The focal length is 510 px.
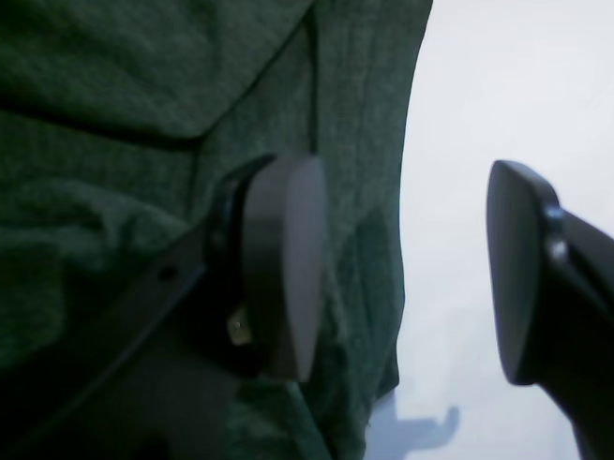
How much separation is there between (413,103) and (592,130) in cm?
7.9

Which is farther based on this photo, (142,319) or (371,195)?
(371,195)

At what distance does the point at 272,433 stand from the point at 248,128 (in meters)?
0.09

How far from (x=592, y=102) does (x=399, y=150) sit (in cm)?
8.6

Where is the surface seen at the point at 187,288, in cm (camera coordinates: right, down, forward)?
(-1.7, 0.9, 8.1)

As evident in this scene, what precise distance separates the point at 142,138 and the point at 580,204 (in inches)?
6.42

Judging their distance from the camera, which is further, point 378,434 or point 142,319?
point 378,434

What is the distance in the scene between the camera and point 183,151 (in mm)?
149

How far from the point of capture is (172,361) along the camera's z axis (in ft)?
0.26

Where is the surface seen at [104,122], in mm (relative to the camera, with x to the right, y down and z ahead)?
(-55, -30, 156)

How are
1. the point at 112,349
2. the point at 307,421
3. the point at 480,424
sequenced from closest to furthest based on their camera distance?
the point at 112,349 → the point at 307,421 → the point at 480,424

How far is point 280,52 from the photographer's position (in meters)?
0.16

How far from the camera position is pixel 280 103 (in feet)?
0.52

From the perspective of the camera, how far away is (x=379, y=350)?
0.595 ft

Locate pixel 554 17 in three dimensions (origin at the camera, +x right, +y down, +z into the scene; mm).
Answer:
(91, -79, 179)

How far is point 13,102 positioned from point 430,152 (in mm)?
123

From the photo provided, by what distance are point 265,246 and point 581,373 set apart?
0.177ft

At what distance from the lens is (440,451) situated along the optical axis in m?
0.20

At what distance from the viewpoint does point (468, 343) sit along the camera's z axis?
0.644ft

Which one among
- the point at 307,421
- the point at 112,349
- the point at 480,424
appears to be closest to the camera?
the point at 112,349

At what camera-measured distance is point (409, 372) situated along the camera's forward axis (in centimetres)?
19.3

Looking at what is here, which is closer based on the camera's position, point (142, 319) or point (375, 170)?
point (142, 319)

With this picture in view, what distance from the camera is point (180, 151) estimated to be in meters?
0.15
